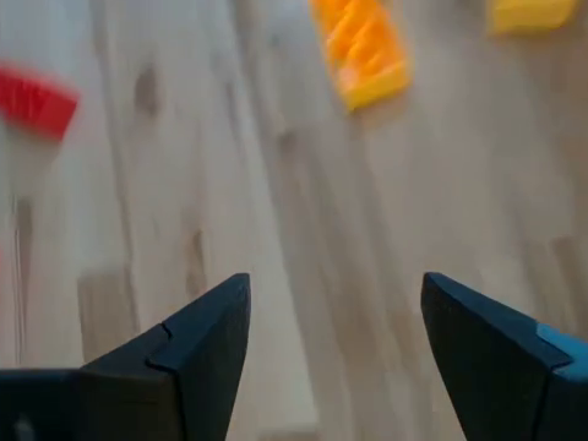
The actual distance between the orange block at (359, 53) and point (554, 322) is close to 5.7 inches.
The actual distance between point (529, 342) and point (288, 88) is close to 7.1 inches.
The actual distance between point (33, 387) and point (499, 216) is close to 7.0 inches.
